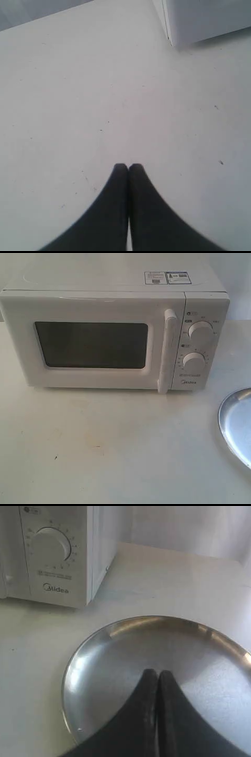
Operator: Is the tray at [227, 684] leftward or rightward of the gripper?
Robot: Right for the tray at [227, 684].
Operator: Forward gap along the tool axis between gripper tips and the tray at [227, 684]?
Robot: Estimated 7.5 inches.
